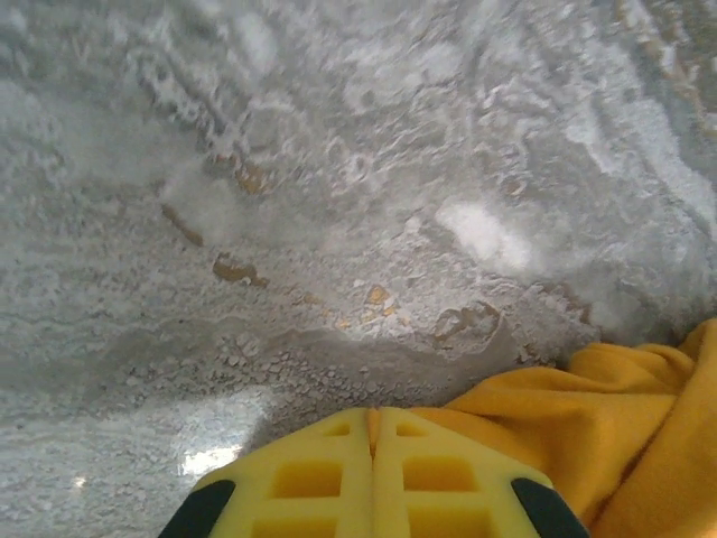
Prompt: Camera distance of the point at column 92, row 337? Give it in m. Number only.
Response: 0.085

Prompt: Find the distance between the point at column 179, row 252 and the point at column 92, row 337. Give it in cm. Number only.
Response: 2.4

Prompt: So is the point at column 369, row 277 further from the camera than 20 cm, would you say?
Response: No

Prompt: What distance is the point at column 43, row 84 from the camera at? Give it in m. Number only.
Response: 0.072

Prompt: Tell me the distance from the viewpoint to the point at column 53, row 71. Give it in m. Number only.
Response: 0.072

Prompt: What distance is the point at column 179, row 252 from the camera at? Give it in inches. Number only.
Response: 3.4

